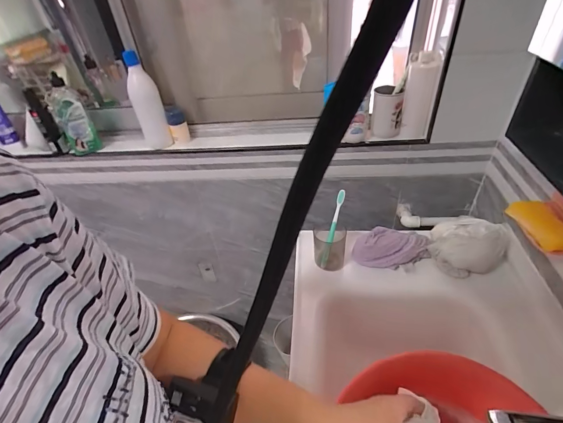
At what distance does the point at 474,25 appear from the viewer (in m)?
0.664

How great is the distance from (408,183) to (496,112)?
0.279 meters

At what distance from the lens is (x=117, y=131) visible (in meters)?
1.019

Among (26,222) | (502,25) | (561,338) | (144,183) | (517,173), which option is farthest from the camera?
(144,183)

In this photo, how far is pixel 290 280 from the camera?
4.117 ft

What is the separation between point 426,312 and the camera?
69.4 centimetres

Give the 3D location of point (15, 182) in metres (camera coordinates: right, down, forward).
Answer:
(-0.182, -0.020, 0.215)

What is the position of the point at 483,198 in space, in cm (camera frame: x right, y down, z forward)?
(60.5, -4.0, 94.1)

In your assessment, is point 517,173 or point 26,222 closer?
point 26,222

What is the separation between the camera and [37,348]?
0.184 m

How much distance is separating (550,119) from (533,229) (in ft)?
0.650

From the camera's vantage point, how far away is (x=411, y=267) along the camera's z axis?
729 mm

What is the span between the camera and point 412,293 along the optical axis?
2.264 feet

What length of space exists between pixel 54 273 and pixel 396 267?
0.669 metres

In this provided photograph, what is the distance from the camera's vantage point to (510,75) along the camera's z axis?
73.3 centimetres

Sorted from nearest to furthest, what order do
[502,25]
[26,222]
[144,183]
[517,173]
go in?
1. [26,222]
2. [502,25]
3. [517,173]
4. [144,183]

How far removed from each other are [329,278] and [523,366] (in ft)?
1.381

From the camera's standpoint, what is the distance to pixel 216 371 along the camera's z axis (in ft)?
1.093

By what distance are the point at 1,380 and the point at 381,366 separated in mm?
485

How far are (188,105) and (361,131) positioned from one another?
0.525 meters

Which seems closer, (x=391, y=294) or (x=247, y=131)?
(x=391, y=294)

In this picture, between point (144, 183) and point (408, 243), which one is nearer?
point (408, 243)

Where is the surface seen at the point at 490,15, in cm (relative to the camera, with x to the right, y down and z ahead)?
(42.8, -40.1, 64.4)
